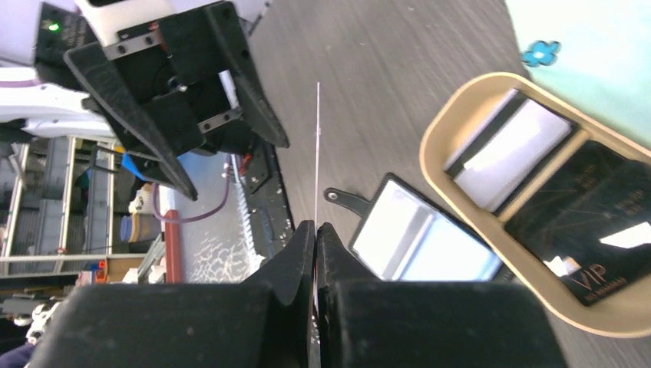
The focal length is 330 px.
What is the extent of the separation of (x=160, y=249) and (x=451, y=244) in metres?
0.825

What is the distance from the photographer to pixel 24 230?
313.7 centimetres

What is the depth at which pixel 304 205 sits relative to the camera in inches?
18.72

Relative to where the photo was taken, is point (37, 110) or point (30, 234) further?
point (30, 234)

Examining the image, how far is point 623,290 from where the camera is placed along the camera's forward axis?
203 millimetres

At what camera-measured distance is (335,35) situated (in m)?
0.461

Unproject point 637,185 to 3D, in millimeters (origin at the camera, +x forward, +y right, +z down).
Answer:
(203, 195, -2)

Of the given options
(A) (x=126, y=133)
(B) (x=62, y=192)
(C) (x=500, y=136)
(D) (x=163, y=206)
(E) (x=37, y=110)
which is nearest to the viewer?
(A) (x=126, y=133)

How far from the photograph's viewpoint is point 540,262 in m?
0.238

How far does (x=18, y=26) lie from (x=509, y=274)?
2.650 ft

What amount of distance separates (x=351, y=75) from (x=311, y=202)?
177mm

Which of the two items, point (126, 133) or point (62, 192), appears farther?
point (62, 192)

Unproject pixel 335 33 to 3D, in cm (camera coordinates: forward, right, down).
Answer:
(46.4, 1.9, -21.7)

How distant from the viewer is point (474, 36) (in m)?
0.306

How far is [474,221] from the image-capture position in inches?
9.89

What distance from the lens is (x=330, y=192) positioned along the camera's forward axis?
39.6 centimetres

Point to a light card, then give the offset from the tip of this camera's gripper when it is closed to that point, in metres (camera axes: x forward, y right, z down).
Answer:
[510, 149], offset (0.108, 0.151, -0.048)

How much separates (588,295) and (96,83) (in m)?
0.348

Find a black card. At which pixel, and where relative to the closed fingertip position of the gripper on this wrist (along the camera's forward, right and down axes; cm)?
[595, 214], offset (6.7, 18.3, -0.1)
